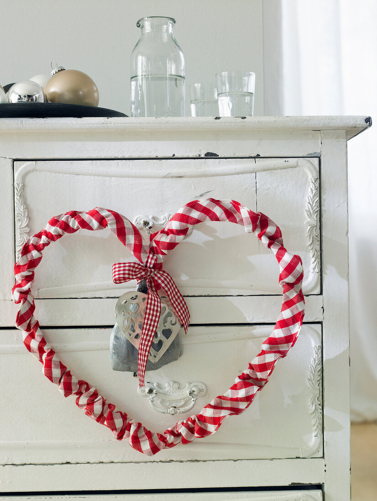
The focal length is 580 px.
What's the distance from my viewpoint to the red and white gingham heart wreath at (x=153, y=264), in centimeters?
97.5 cm.
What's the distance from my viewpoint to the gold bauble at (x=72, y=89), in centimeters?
106.7 cm.
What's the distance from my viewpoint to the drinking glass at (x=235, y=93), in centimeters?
116.2 cm.
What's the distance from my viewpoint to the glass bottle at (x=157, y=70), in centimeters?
116.8 cm.
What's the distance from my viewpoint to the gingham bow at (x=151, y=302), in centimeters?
97.4 cm.
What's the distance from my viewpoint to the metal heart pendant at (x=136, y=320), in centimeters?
98.0 cm.
